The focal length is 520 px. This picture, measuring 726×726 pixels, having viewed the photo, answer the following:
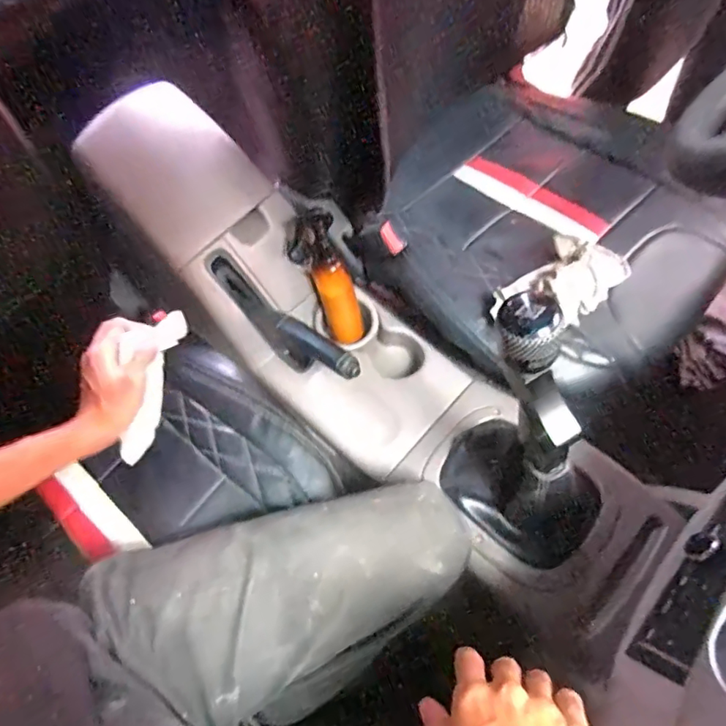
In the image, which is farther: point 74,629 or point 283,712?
point 283,712

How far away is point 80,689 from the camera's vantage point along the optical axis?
0.42 meters

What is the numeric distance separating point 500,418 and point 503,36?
0.60 metres

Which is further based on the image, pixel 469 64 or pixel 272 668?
pixel 469 64

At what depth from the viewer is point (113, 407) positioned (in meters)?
0.55

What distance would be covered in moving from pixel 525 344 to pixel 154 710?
16.74 inches

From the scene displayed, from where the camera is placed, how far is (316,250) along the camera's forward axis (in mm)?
704

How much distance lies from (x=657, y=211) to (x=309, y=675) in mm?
731

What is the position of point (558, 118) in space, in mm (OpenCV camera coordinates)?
(318, -398, 846)

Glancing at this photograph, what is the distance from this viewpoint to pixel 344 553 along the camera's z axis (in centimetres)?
49.5

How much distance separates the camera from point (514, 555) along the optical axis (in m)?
0.58

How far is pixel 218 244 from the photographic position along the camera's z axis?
65.6 cm

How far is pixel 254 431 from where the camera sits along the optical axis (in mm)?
631

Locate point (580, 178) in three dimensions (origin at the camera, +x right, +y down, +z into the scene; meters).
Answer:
(0.324, -0.275, 0.770)

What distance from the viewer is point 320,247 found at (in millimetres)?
683

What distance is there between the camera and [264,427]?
630 mm

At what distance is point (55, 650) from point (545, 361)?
0.45 meters

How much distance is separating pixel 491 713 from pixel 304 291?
1.826 ft

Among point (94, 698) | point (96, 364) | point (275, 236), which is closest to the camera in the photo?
point (94, 698)

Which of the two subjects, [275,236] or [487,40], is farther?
[487,40]

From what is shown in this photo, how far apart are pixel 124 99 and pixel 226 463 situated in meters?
0.47

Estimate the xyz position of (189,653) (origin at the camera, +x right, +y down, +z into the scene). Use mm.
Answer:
(-153, 256, 457)

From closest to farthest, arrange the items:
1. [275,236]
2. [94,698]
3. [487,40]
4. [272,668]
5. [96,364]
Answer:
1. [94,698]
2. [272,668]
3. [96,364]
4. [275,236]
5. [487,40]
